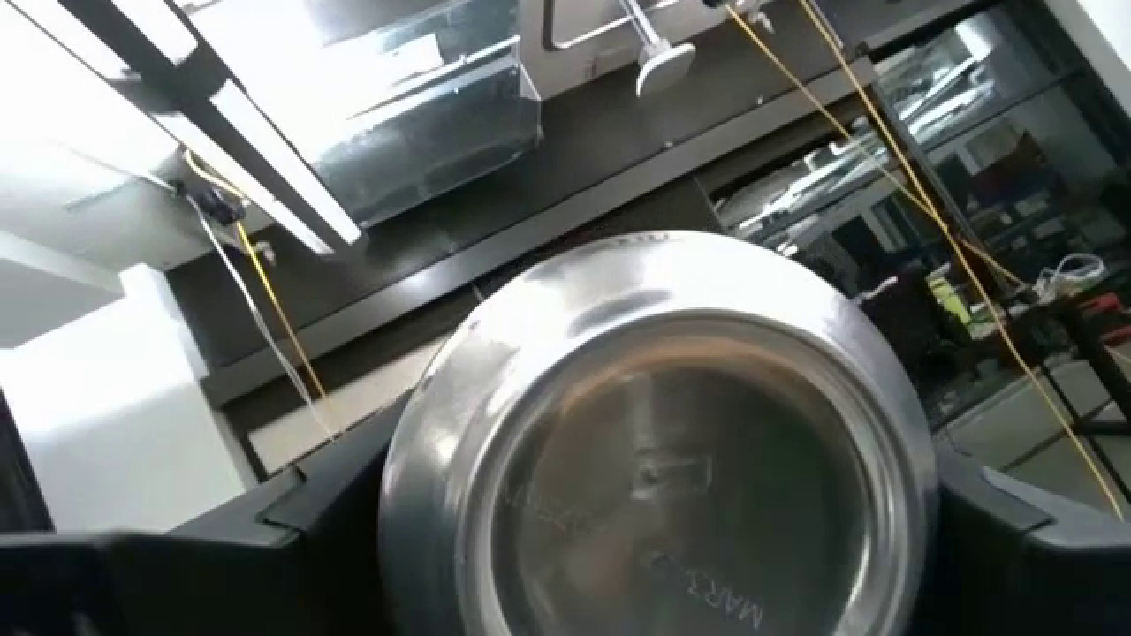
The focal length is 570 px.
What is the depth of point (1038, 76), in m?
3.761
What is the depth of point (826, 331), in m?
0.061
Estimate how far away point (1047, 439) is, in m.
2.912
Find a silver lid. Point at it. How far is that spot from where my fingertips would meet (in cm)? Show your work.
Where the fingertips would meet: pixel (632, 414), depth ≈ 10.9 cm
Silver lid: pixel (661, 469), depth ≈ 6.4 cm
Ahead = object depth - fingertip depth = 6.4 - 10.9 = -4.5 cm
Right of the fingertips ≈ -0.1 cm
Down from the fingertips ≈ -0.2 cm
Distance = sqrt(ahead^2 + right^2 + down^2) = sqrt((-4.5)^2 + (-0.1)^2 + (-0.2)^2) = 4.5 cm
